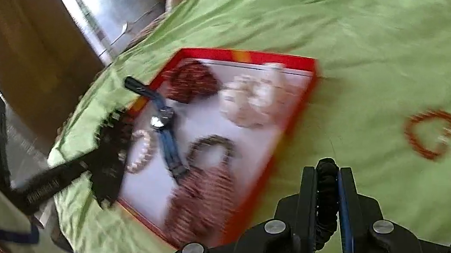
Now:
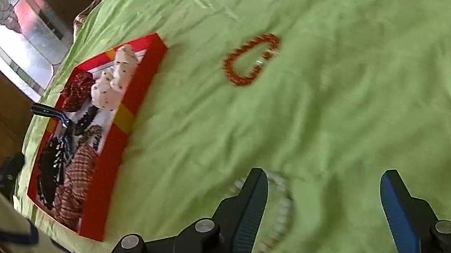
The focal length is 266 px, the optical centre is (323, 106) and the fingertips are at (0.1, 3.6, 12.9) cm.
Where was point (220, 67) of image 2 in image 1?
[399, 128]
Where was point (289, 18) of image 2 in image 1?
out of view
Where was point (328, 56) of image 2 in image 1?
out of view
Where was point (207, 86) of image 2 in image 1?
[389, 146]
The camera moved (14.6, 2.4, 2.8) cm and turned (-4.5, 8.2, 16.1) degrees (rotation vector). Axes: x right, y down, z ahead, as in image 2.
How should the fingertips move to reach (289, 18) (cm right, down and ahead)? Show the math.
In image 1: out of view, so can't triangulate
Depth: about 25.9 cm
Right of the camera: about -3.4 cm
Down from the camera: about -9.0 cm
Offset = (right, down, depth) - fingertips = (-3.4, -9.0, 25.9) - (0.1, 3.6, 12.9) = (-3.5, -12.6, 13.0) cm
Between the fingers? no
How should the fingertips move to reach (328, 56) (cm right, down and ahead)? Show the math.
In image 1: out of view, so can't triangulate
Depth: about 21.4 cm
Right of the camera = (x - centre x) * depth / focal length = (328 - 323) * 21.4 / 266 = 0.4 cm
Down from the camera = (y - centre y) * depth / focal length = (56 - 106) * 21.4 / 266 = -4.0 cm
Offset = (right, down, depth) - fingertips = (0.4, -4.0, 21.4) - (0.1, 3.6, 12.9) = (0.3, -7.6, 8.5) cm
Between the fingers? no
